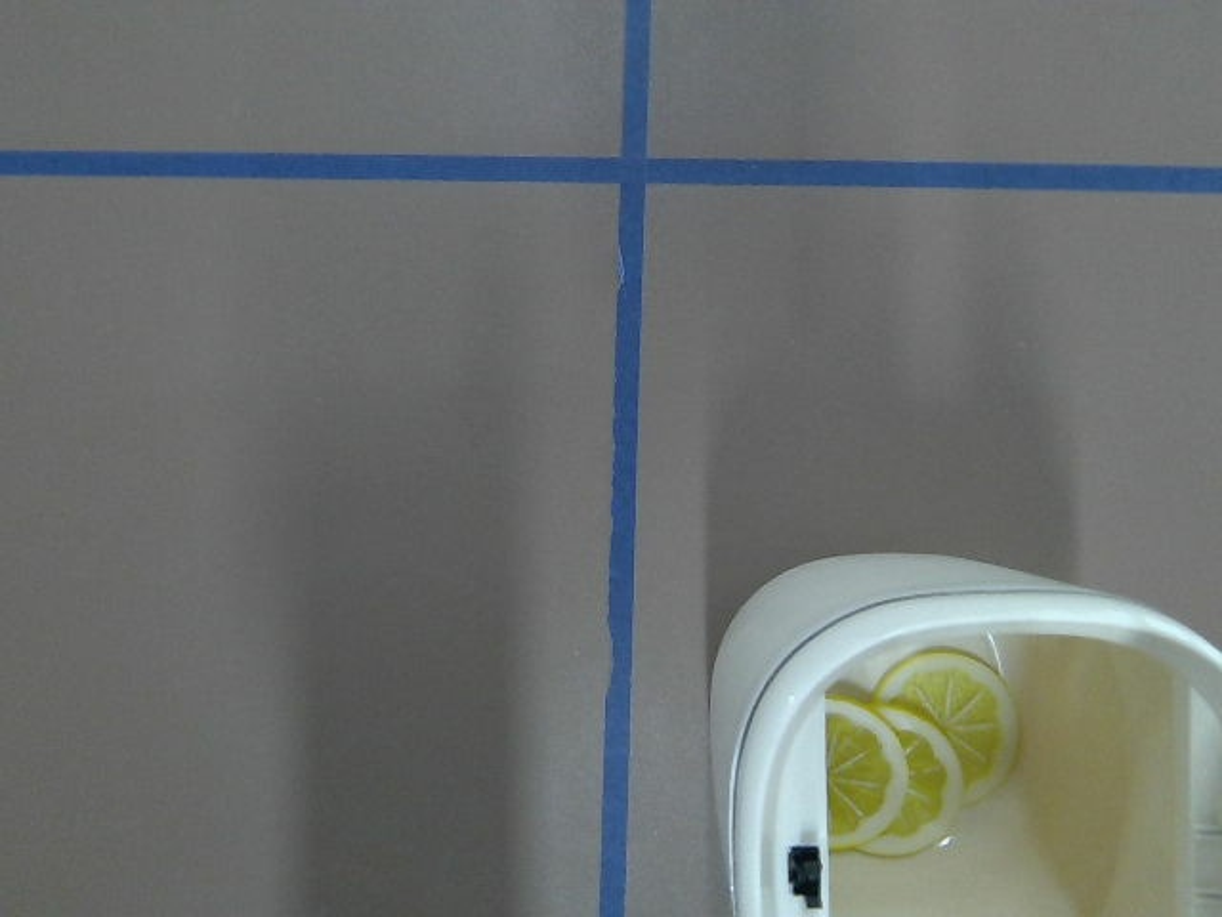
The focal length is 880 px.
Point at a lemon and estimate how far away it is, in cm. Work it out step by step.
Position in the image: (867, 765)
Edges: (866, 706), (869, 838)
Apparent size = √((869 − 866)² + (838 − 706)²) = 132 px
Real size ≈ 5.0 cm
Distance from the camera = focal length × real size ÷ apparent size = 880 × 5.0 ÷ 132 = 33.3 cm
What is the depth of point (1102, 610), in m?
0.212
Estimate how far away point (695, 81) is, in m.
0.349
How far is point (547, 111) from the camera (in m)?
0.351
